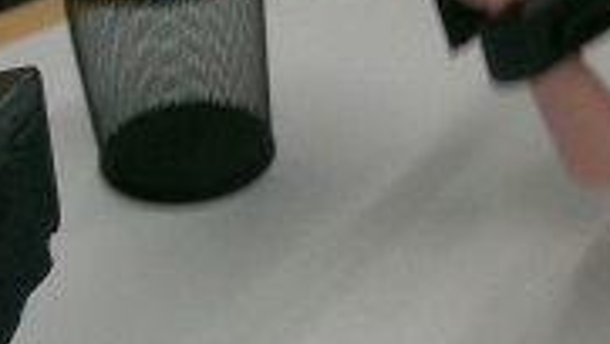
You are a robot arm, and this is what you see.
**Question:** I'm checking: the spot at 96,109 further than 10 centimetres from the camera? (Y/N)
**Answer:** Y.

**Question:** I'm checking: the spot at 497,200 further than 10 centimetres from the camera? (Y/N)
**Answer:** Y.

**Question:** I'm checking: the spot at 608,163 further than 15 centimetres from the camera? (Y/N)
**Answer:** Y.

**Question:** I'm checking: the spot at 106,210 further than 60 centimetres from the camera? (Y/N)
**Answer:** N.

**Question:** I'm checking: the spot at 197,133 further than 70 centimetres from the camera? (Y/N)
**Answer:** N.

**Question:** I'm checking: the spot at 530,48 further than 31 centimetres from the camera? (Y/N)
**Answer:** N.

